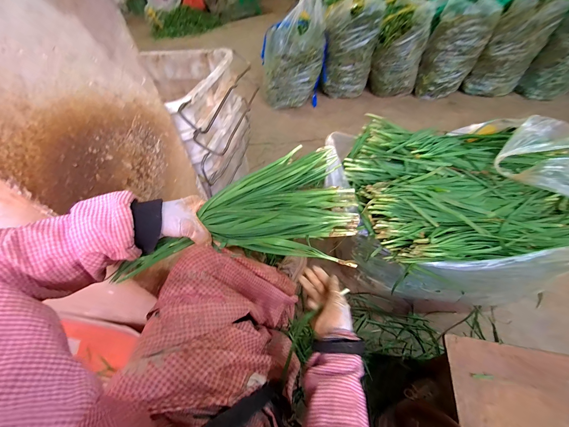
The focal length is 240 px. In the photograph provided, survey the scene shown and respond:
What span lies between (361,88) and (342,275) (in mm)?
1273

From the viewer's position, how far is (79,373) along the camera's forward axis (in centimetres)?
23.3

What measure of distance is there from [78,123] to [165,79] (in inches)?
30.63

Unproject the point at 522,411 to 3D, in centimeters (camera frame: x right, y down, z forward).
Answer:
(42.1, 35.0, 42.6)

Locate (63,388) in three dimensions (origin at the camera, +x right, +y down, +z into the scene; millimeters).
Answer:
(-197, 156, 214)

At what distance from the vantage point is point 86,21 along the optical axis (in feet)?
1.298

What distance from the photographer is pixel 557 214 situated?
479 millimetres

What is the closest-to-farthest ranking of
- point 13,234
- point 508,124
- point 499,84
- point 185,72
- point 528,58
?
1. point 13,234
2. point 508,124
3. point 185,72
4. point 528,58
5. point 499,84

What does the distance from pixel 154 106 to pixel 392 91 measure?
1.473 metres

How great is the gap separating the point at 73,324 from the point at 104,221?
879 millimetres

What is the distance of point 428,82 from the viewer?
4.709 feet

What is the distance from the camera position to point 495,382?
1.497 feet

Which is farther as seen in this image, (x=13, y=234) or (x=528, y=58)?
(x=528, y=58)

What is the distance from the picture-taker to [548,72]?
4.124ft

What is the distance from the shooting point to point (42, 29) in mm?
331

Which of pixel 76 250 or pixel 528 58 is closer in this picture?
pixel 76 250

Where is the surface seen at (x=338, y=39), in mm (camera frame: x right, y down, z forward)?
(308, -983, 1362)

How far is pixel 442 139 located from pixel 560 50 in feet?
4.293

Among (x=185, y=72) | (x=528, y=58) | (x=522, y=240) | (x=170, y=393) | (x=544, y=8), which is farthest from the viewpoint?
(x=528, y=58)

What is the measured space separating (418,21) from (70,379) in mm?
1783

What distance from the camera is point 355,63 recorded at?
1.441 metres

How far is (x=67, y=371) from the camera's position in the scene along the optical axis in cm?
22.6
